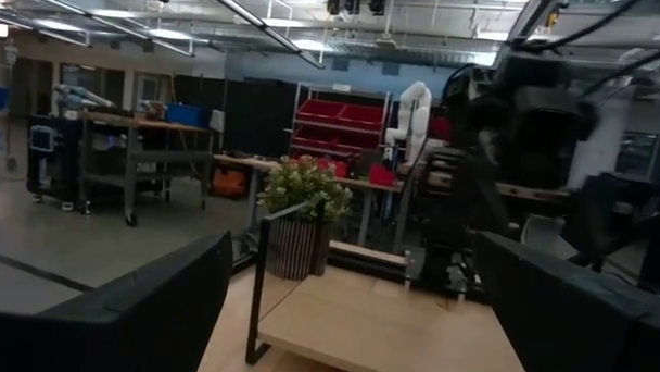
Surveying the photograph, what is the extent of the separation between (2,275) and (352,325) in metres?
2.76

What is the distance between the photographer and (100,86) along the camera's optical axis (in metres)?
4.65

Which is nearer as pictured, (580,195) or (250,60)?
(580,195)

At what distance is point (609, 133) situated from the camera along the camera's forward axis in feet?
14.31

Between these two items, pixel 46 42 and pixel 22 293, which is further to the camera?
pixel 46 42

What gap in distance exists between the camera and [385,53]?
4.79m

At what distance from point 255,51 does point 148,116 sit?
6.342 ft

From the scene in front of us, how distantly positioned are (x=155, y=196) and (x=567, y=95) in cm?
512.7

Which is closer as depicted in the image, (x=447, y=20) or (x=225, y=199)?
(x=447, y=20)

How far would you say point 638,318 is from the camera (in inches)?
2.30

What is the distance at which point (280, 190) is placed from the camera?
2.217ft

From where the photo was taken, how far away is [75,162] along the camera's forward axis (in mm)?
3719

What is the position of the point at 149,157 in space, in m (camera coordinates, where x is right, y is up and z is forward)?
(-1.900, 0.302, 3.682)

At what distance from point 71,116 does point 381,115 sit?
3340 millimetres

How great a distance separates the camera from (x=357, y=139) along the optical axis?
13.980 feet

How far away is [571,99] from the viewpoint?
30.1cm

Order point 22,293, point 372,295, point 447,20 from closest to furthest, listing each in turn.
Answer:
point 372,295
point 22,293
point 447,20

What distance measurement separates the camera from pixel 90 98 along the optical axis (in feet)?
12.51

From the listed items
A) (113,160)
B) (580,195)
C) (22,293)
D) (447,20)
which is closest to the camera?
(580,195)

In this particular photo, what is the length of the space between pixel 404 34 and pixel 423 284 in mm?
4344

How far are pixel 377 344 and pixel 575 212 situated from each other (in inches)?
10.31

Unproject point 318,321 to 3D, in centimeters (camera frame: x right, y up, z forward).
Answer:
(-1.5, -17.5, 45.4)

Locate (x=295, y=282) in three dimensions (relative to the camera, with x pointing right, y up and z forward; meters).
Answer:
(-0.065, -0.183, 0.669)
